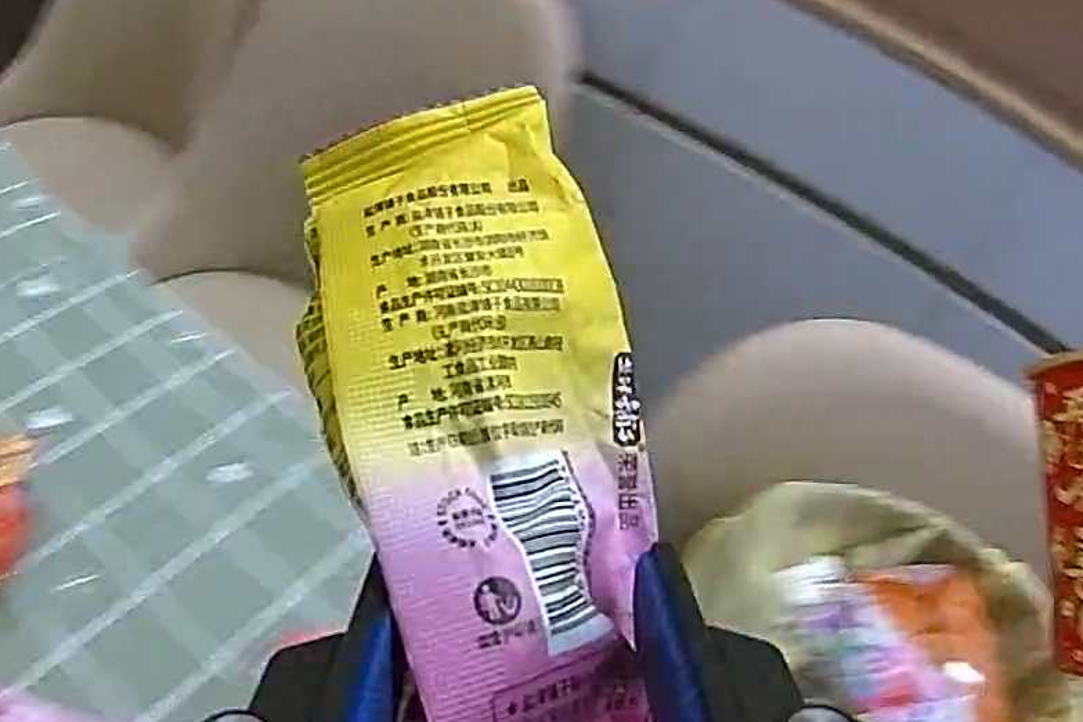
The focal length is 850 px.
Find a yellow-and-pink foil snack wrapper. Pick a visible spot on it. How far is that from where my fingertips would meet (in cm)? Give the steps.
Where the fingertips would meet: pixel (516, 594), depth ≈ 13.1 cm
Yellow-and-pink foil snack wrapper: pixel (486, 459), depth ≈ 11.2 cm
Forward = object depth - fingertip depth = 11.2 - 13.1 = -1.9 cm
Right of the fingertips ≈ -0.4 cm
Down from the fingertips ≈ -2.3 cm
Distance = √(forward² + right² + down²) = √((-1.9)² + (-0.4)² + (-2.3)²) = 3.0 cm
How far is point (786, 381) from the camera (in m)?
0.470
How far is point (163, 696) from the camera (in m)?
0.317
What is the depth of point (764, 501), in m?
0.431
